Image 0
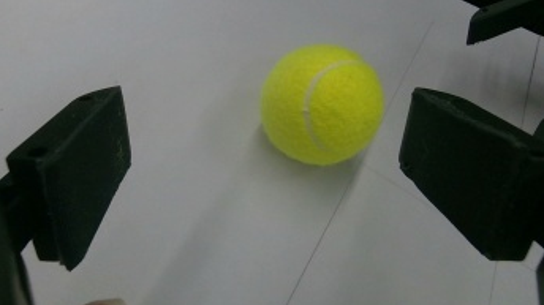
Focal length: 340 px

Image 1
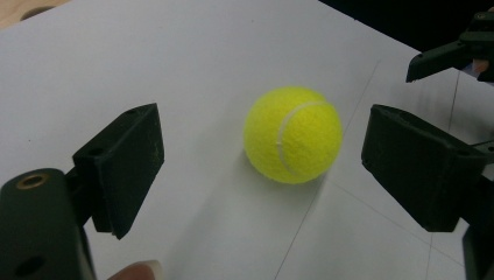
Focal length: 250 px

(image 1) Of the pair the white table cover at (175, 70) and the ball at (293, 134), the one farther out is the white table cover.
